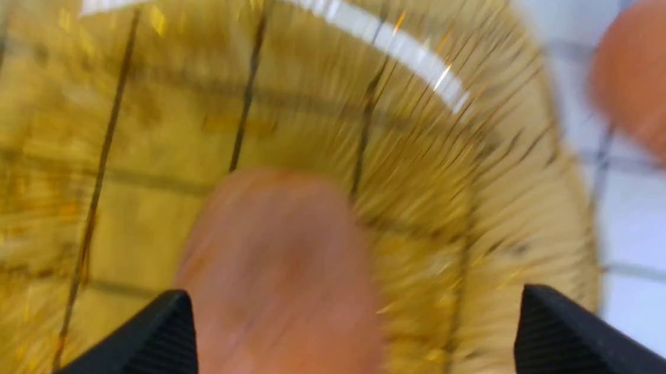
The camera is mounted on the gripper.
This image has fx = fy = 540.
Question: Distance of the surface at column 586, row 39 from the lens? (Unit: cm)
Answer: That's 21.9 centimetres.

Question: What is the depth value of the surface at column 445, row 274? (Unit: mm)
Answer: It's roughly 206 millimetres from the lens.

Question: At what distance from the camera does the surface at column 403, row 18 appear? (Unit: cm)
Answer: The surface at column 403, row 18 sits about 21.5 centimetres away.

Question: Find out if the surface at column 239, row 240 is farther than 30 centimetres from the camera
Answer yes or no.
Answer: No

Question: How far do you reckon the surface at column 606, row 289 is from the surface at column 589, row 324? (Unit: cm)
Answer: They're about 13.4 centimetres apart.

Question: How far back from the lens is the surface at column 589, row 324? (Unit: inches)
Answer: 3.7 inches or so.

